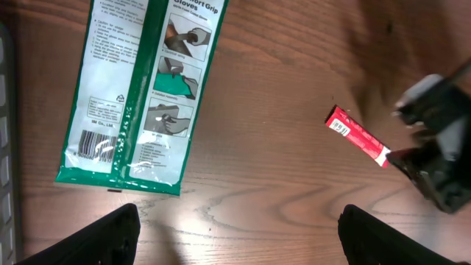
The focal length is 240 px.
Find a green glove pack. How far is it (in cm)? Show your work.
Location: (143, 81)
Endpoints: (78, 78), (200, 102)
Size in pixels = √((200 − 78)² + (102 − 78)²) = 124 px
Physical size ≈ 13.3 cm
Depth = focal length × physical size ÷ size in pixels = 240 × 13.3 ÷ 124 = 25.7 cm
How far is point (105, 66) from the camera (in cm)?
25.3
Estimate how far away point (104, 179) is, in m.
0.276
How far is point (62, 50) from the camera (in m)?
0.250
